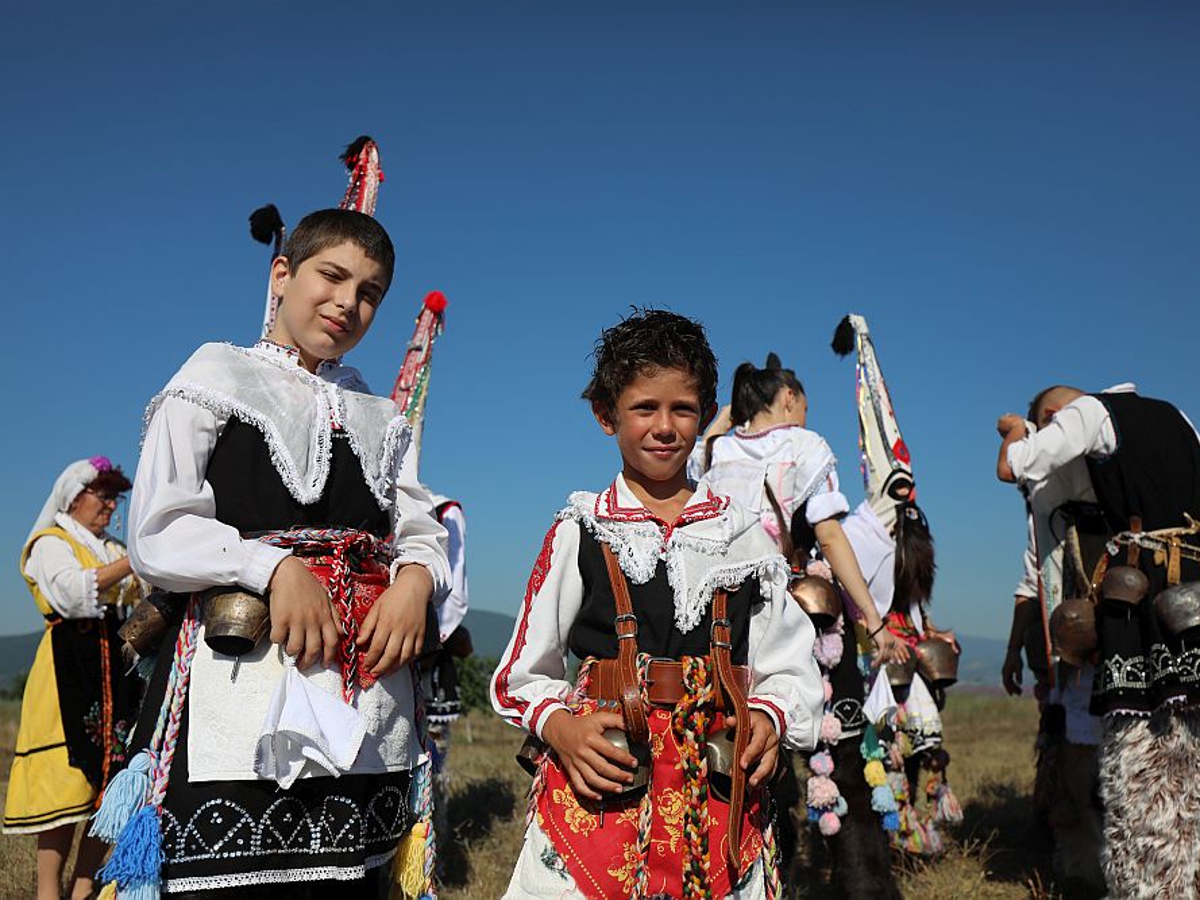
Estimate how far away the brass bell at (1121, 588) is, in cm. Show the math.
Edges: (1099, 585), (1148, 585)
Real size: about 18.9 cm
Size in the image = 1148 - 1099 = 49 px
Focal length: about 1040 px
Depth = focal length * real size / size in the image = 1040 * 18.9 / 49 = 401.1 cm
